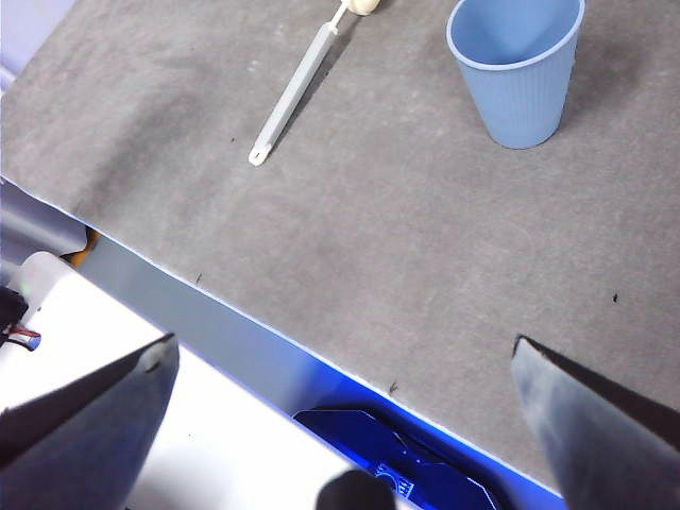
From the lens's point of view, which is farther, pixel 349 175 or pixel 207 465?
pixel 349 175

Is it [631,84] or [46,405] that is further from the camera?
[631,84]

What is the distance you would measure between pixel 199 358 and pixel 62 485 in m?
0.35

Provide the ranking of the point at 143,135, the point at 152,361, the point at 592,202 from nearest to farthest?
the point at 152,361 → the point at 592,202 → the point at 143,135

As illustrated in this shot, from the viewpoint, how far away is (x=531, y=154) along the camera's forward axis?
38.1 cm

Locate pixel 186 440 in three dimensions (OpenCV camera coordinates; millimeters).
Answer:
(-133, 153, 395)

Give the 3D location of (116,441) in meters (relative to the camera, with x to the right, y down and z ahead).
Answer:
(-0.048, 0.039, 0.099)

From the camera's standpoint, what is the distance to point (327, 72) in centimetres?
50.1

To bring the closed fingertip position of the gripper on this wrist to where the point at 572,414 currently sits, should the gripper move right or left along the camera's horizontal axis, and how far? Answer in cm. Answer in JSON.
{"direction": "right", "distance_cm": 4.9}

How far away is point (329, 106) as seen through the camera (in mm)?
481

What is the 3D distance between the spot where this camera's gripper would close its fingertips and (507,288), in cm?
24.3

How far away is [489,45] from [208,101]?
0.33 metres

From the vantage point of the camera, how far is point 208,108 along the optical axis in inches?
21.62

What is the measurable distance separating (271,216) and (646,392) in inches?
12.80

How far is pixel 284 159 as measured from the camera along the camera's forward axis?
476 millimetres

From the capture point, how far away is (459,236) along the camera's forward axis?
0.38 m

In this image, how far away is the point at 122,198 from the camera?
543mm

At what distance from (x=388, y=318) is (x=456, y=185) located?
12.4 cm

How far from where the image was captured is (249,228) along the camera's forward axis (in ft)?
1.50

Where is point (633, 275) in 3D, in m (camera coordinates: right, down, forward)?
(0.190, 0.015, 0.320)

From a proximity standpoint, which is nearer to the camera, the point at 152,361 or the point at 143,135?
the point at 152,361

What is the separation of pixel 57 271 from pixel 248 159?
253mm

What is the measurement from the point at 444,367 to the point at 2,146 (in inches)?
27.47

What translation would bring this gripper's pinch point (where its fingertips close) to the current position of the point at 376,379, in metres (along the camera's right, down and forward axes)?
(0.021, 0.068, 0.223)

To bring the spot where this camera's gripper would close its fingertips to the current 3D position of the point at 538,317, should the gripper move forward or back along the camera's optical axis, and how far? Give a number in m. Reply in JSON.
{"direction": "forward", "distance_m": 0.199}

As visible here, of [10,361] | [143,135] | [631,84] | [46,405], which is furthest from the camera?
[143,135]

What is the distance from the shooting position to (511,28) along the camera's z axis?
1.128ft
